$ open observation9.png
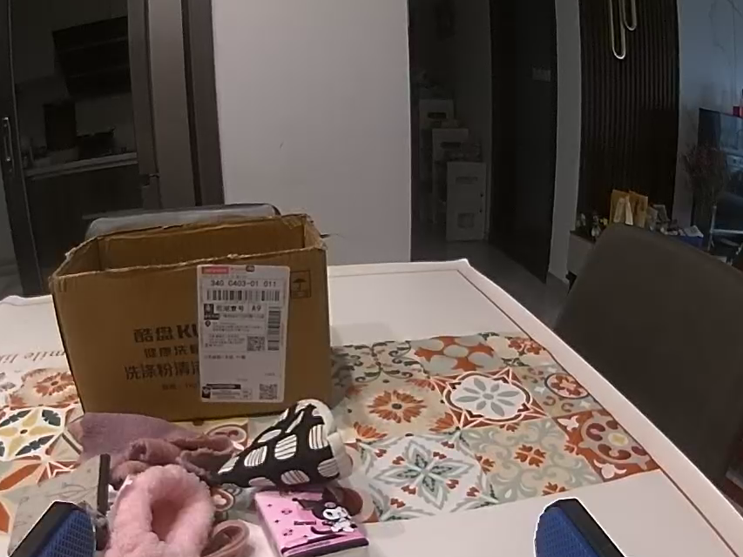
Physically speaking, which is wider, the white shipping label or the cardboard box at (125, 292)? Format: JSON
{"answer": "cardboard box"}
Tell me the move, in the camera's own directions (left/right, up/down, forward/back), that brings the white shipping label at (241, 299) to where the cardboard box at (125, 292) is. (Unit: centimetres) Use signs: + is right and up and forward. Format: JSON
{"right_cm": -9.4, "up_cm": 0.6, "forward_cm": -1.5}
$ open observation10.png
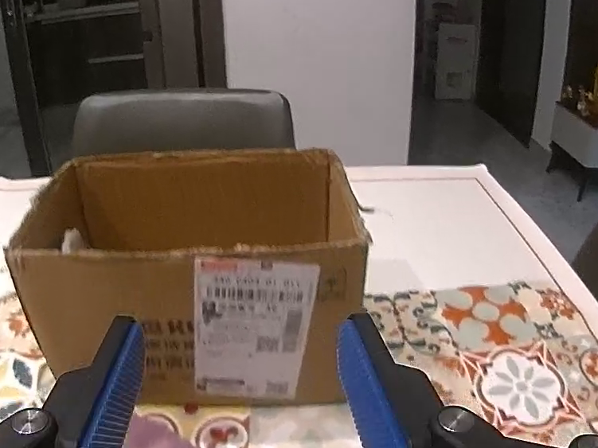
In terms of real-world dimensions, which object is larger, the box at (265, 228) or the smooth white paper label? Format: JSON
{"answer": "box"}
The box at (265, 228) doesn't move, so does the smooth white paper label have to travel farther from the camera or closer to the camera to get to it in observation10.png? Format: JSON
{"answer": "farther"}
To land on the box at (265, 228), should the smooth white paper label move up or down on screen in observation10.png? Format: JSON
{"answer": "up"}
